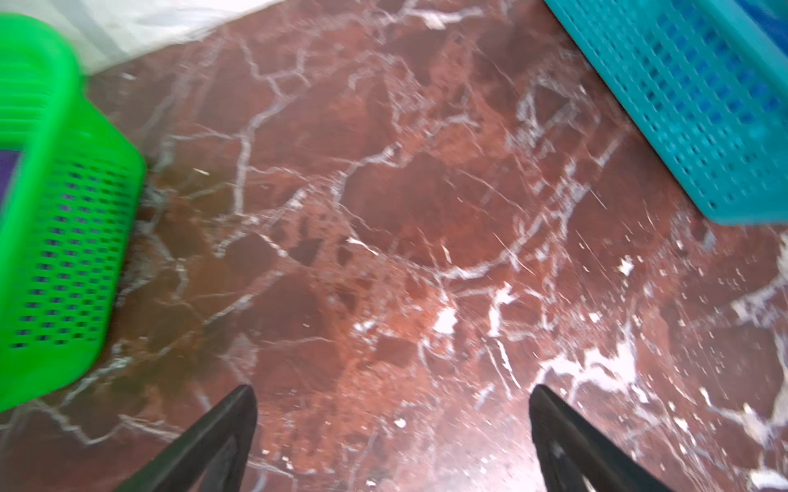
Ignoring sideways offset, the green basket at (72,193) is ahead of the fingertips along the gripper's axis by 4.8 inches.
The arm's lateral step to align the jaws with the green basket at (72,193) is 8.4 inches left.
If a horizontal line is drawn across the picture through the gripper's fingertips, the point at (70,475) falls below it.
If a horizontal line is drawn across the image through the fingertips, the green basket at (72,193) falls above it.
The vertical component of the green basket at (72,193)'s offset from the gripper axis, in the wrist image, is 1.3 inches up.
